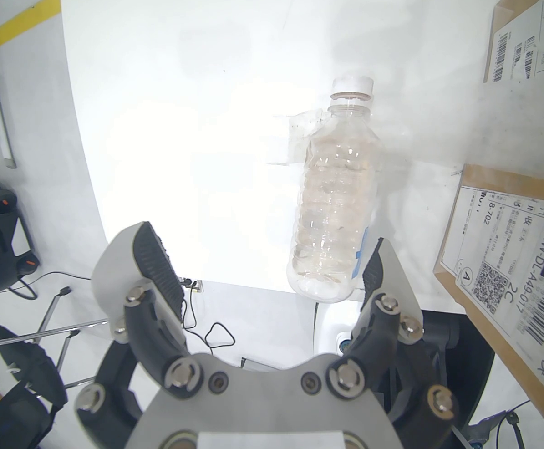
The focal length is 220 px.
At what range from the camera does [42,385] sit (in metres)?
0.96

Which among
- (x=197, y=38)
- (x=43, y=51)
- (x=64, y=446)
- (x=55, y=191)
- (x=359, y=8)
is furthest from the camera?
(x=64, y=446)

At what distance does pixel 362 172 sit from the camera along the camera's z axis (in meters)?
0.15

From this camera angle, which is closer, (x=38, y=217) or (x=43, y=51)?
(x=43, y=51)

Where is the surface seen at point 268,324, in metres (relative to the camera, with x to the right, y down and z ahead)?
(-0.015, 0.498, 1.069)

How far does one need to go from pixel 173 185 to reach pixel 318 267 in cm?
19.4

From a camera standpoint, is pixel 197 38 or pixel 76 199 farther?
pixel 76 199

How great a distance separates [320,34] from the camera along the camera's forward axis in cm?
18.1

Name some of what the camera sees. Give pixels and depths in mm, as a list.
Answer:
- white table (188, 123): 231 mm
- white cap (353, 86): 149 mm

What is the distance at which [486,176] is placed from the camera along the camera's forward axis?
0.522ft

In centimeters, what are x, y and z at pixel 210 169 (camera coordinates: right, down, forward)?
(-6.8, -6.1, 24.2)

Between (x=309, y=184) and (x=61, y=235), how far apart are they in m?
1.66

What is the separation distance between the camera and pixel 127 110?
0.24m

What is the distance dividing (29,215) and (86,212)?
534 mm

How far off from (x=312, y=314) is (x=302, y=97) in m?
0.98

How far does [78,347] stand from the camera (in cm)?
154.9

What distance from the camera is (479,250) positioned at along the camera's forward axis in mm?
158

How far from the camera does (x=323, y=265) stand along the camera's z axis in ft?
0.61
